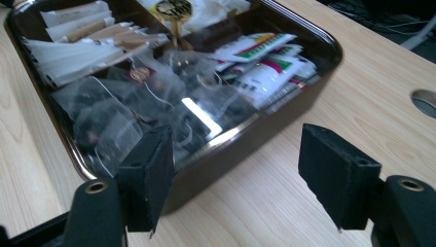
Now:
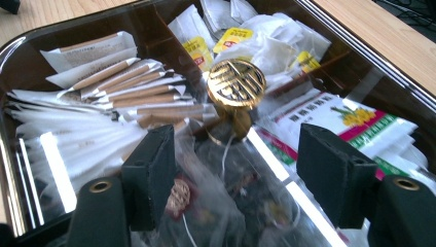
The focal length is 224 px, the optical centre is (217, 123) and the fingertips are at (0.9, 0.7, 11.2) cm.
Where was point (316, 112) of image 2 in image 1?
[239, 42]
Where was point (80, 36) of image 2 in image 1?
[69, 4]
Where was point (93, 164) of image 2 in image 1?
[83, 66]
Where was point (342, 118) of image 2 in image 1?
[254, 40]
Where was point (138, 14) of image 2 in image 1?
out of view
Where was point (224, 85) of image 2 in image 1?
[166, 9]
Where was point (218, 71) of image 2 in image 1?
[162, 3]
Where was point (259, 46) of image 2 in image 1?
[197, 5]
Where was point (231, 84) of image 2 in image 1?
[170, 9]
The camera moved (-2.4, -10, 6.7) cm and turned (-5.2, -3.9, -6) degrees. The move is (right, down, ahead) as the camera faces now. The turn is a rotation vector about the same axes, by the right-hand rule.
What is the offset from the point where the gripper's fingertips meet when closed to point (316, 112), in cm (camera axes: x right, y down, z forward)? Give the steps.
Same point in image 1: (239, 42)
Lens distortion: small
With the camera's turn undone = (239, 42) rotated by (5.2, 3.9, 6) degrees = (266, 21)
Disparity in y = 21 - 112 = -91 px
Pixels from centre = 21 - 123 = -102 px
Depth = (focal length × move down - pixels from centre × move ahead) / disparity = (224 × (-10) - (-102) × 6.7) / (-91) = (-2240 - (-683.4)) / (-91) = -1556.6 / (-91) = 17.1 cm
Right of the camera = (x - centre x) × depth / focal length = (316 - 217) × 17.1 / 224 = 7.6 cm
Down from the camera = (y - centre y) × depth / focal length = (112 - 123) × 17.1 / 224 = -0.8 cm
Offset = (right, down, depth) - fingertips = (7.6, -0.8, 17.1) - (0.9, 0.7, 11.2) = (6.7, -1.5, 5.9) cm
Between the fingers? no
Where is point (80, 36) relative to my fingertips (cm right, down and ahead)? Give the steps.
Same point in image 1: (69, 4)
Lens distortion: small
With the camera's turn undone = (69, 4) rotated by (5.2, 3.9, 6) degrees = (97, -32)
Disparity in y = -32 - 36 = -68 px
Pixels from centre = -32 - 123 = -155 px
Depth = (focal length × move down - pixels from centre × move ahead) / disparity = (224 × (-10) - (-155) × 6.7) / (-68) = (-2240 - (-1038.5)) / (-68) = -1201.5 / (-68) = 17.7 cm
Right of the camera ≈ -11.0 cm
Down from the camera ≈ -6.9 cm
Offset = (right, down, depth) - fingertips = (-11.0, -6.9, 17.7) - (0.9, 0.7, 11.2) = (-11.9, -7.6, 6.5) cm
Between the fingers? no
